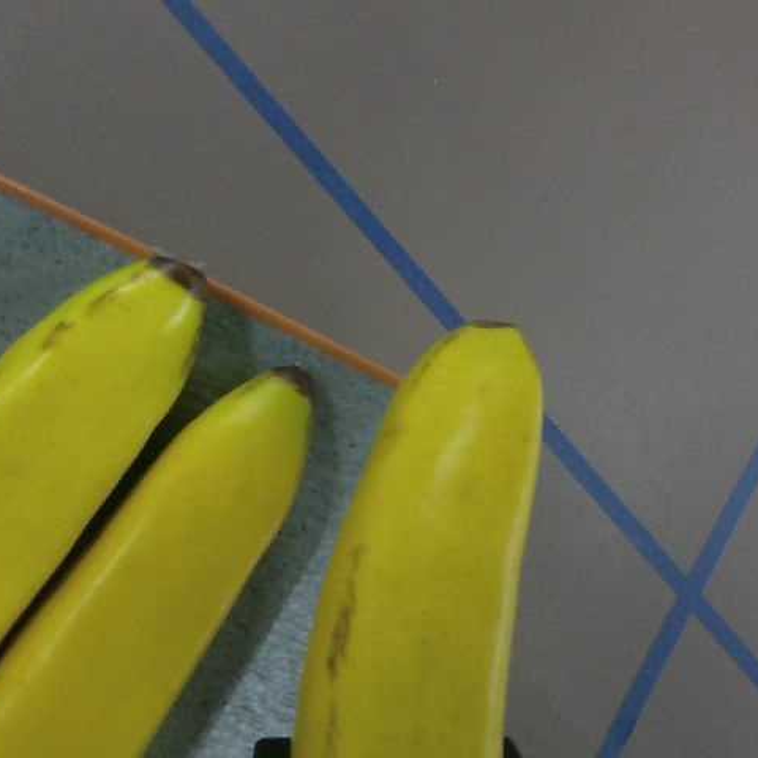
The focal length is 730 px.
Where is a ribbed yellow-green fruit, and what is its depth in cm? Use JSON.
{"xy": [97, 670], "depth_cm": 14.8}
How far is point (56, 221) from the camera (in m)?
0.185
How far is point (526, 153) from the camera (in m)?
0.328
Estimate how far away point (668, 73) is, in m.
0.383
